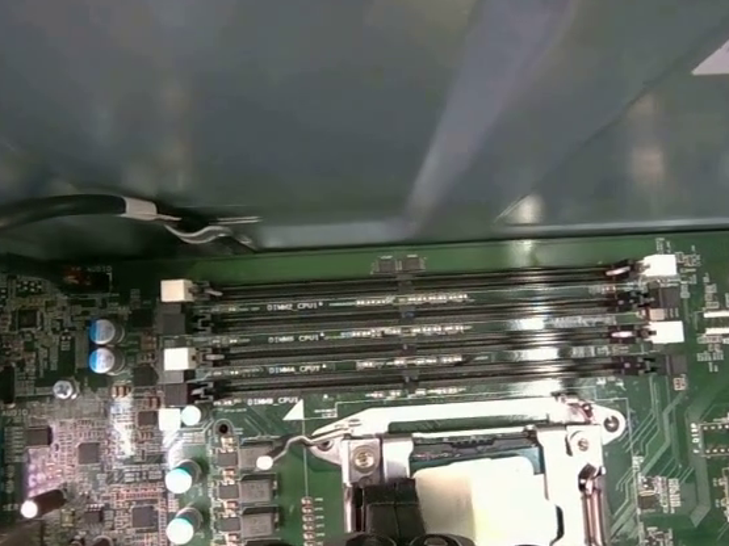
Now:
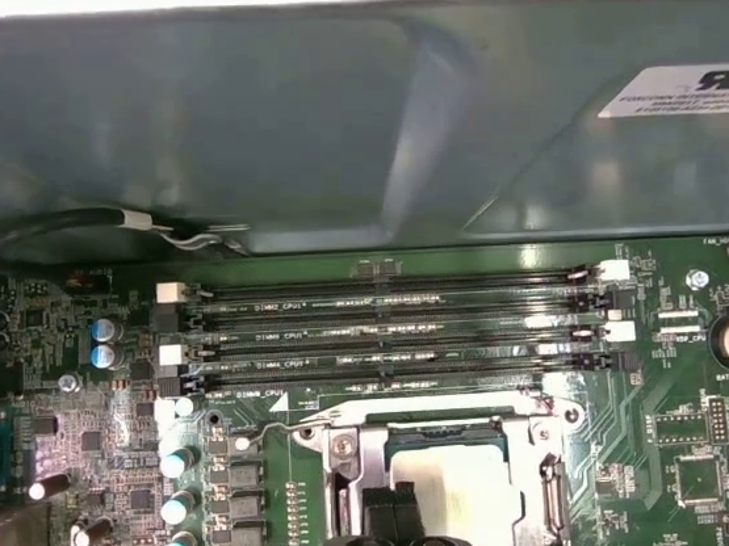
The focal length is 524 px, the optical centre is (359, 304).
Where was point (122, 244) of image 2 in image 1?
[123, 237]
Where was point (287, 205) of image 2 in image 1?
[307, 192]
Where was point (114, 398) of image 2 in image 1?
[114, 406]
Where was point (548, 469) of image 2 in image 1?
[587, 482]
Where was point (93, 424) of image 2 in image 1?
[91, 434]
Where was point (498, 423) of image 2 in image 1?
[532, 432]
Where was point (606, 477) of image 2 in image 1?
[649, 490]
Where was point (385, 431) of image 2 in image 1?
[410, 441]
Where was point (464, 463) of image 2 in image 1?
[496, 477]
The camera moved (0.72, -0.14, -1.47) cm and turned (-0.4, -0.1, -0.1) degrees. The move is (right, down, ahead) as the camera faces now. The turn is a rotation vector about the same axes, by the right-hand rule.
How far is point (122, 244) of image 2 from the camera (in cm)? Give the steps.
Match in image 1: (123, 237)
Lens distortion: small
With the camera's turn undone = (123, 237) rotated by (0.4, 0.1, 0.1) degrees = (124, 233)
Disparity in y = 233 − 244 = -11 px
Pixels from centre = 233 − 304 = -71 px
Depth = (focal length × move down − pixels from centre × move ahead) ÷ disparity = (524 × (-0.14) − (-71) × (-1.47)) ÷ (-11) = (-73.36 − 104.37) ÷ (-11) = -177.73 ÷ (-11) = 16.2 cm
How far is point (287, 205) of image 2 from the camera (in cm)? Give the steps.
Match in image 1: (307, 192)
Lens distortion: small
With the camera's turn undone = (307, 192) rotated by (0.4, 0.1, 0.1) degrees = (308, 188)
Disparity in x = 308 − 287 = 21 px
Pixels from centre = 308 − 359 = -51 px
Depth = (focal length × move right − pixels from centre × move ahead) ÷ disparity = (524 × 0.72 − (-51) × (-1.47)) ÷ 21 = (377.28 − 74.97) ÷ 21 = 302.31 ÷ 21 = 14.4 cm
